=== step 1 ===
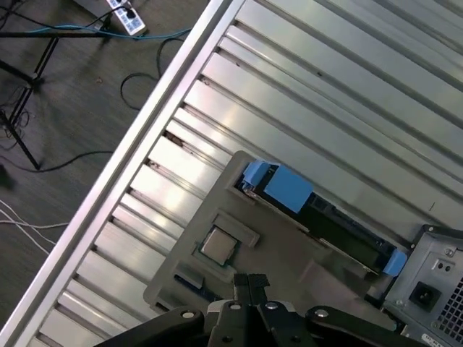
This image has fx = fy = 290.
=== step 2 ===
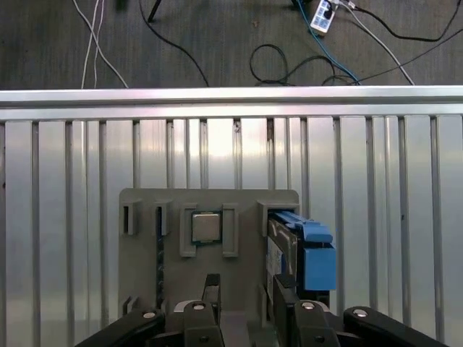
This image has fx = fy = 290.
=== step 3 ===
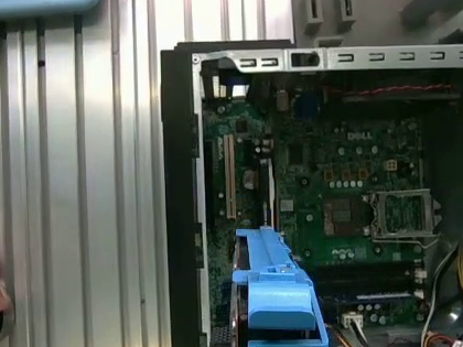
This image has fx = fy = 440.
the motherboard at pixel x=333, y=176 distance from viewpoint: 0.457 m
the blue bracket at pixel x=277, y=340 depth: 0.119 m
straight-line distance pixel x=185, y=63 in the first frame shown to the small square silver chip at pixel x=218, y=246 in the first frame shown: 0.221 m
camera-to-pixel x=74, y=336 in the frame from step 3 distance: 0.465 m
